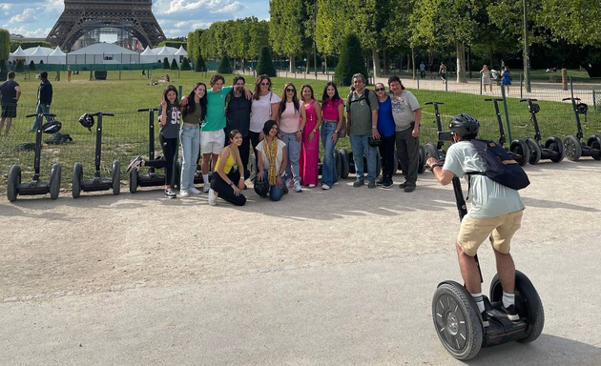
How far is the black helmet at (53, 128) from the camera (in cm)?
1086.7
